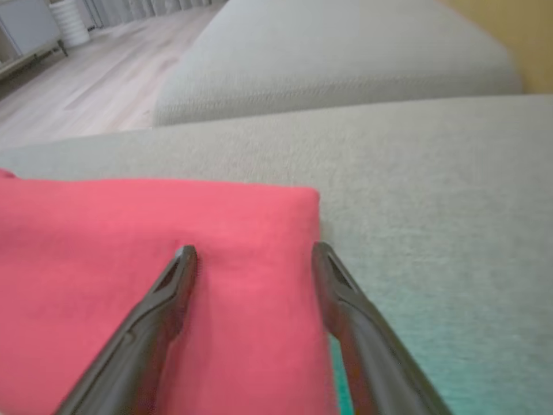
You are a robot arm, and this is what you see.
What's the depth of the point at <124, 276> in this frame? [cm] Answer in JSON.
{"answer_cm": 9.9}
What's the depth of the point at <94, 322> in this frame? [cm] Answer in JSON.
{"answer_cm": 8.9}
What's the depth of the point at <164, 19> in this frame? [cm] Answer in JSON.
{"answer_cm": 280.9}
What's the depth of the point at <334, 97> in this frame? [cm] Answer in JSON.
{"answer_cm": 40.2}
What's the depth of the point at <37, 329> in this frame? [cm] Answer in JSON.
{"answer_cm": 8.8}
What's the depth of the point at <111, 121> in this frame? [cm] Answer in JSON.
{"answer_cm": 122.4}
